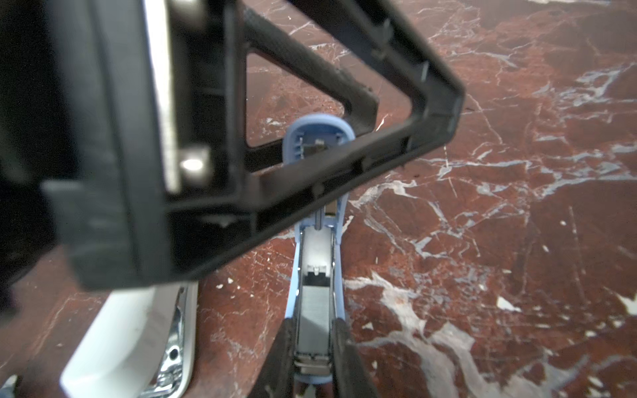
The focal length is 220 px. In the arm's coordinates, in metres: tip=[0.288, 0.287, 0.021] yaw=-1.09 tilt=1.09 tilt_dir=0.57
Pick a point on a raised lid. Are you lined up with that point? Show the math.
Raised lid: at (293, 138)
Where the gripper would land if it went straight down: (307, 328)
Gap right in the picture ≈ 0.004 m
Gap up in the picture ≈ 0.050 m
Picture right, in the arm's axes = (cos(yaw), sin(yaw)) = (cos(-1.09), sin(-1.09)) = (0.462, -0.887)
Picture up, in the arm's axes = (-sin(yaw), cos(yaw)) = (0.887, 0.462)
Move = gap right · picture right + gap up · picture up = 0.004 · (0.462, -0.887) + 0.050 · (0.887, 0.462) = (0.046, 0.020) m
Target = tip + move = (0.288, 0.287) + (0.046, 0.020) = (0.334, 0.307) m
Distance to move = √(0.046² + 0.020²) = 0.050 m
Lined up (within 0.02 m)? 0.050 ≥ 0.02, so no
